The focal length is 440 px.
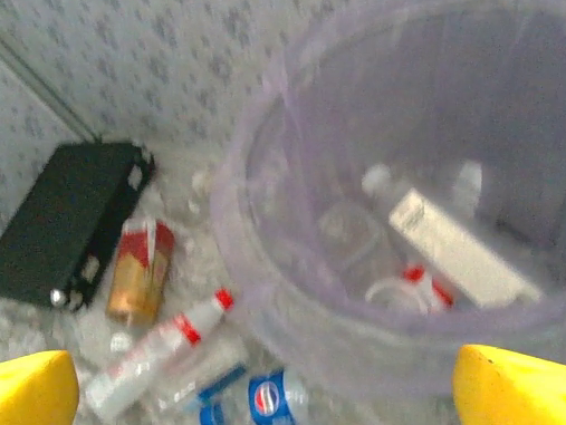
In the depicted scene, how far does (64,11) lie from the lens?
0.605 meters

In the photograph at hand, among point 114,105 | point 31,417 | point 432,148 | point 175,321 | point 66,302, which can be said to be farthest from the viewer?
point 114,105

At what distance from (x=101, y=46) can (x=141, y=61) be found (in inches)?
2.73

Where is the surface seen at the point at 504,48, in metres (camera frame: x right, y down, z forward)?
(0.168, -0.125, 0.336)

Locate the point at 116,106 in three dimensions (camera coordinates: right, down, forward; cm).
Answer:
(-30.7, -19.5, 78.3)

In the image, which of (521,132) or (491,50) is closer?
(491,50)

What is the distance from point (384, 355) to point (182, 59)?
1.677ft

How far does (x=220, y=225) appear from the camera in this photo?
0.282 metres

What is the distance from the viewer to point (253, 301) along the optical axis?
0.809 feet

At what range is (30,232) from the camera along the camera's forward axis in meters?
0.687

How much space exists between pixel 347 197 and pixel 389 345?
215 mm

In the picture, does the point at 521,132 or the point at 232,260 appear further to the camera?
the point at 521,132

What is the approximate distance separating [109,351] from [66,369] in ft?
1.860

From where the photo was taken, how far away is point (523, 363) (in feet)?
0.277

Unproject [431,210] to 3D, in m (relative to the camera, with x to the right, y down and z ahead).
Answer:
(0.122, -0.002, 0.365)

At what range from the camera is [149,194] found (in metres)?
0.741

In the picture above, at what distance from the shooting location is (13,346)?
2.156ft

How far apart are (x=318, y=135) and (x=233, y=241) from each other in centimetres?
14.3

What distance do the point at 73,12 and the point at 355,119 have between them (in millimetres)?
464

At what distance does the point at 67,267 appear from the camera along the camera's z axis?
2.030ft

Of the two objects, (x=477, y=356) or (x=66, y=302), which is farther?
(x=66, y=302)

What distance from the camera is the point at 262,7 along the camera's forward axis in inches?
18.53

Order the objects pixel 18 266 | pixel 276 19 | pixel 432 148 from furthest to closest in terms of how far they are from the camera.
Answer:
pixel 18 266 → pixel 276 19 → pixel 432 148
